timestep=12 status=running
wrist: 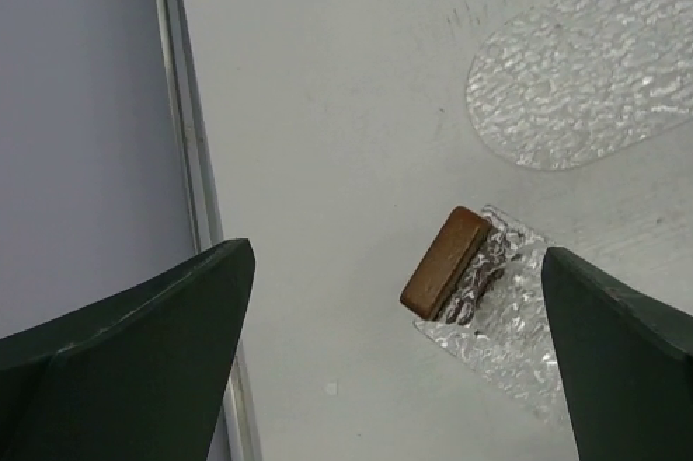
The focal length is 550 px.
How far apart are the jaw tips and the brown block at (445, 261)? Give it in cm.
12.8 centimetres
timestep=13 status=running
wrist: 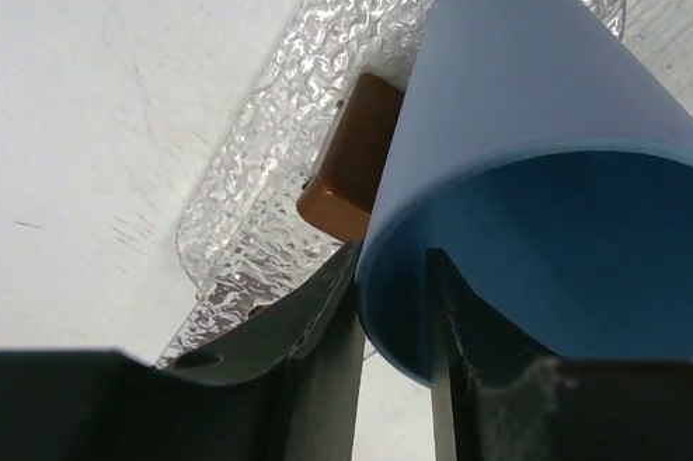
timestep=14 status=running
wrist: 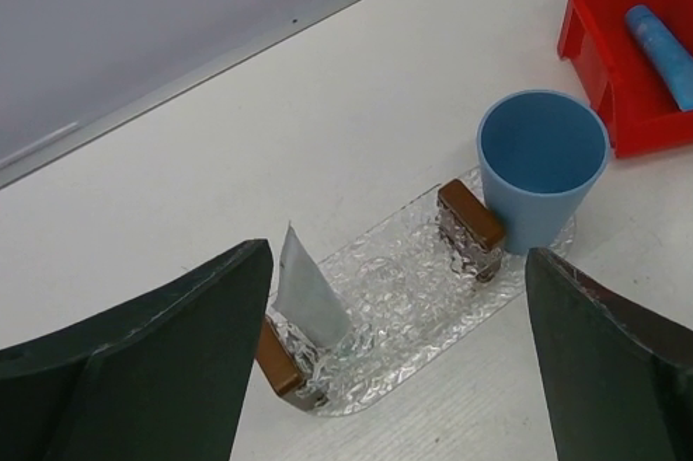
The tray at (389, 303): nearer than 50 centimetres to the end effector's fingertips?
yes
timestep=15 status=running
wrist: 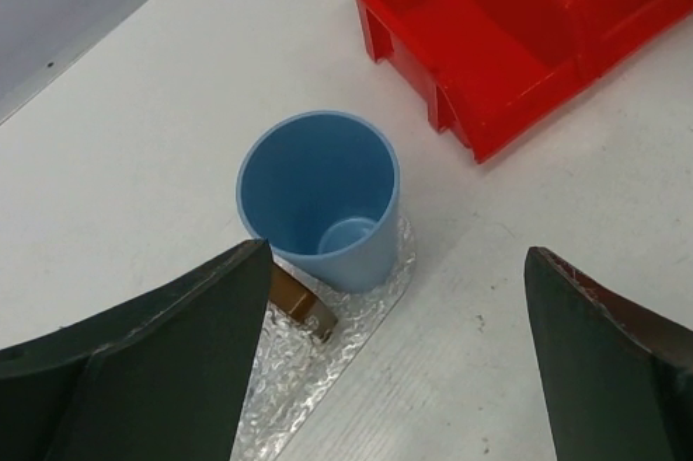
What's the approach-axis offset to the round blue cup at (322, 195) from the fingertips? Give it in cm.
15.3 centimetres
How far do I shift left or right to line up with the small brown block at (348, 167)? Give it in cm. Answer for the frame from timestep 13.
left 1.7 centimetres
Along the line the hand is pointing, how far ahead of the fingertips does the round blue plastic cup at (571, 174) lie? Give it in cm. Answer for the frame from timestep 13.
4.2 centimetres
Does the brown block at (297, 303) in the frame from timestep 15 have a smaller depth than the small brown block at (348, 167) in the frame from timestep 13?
no
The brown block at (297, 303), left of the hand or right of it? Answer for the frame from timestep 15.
left
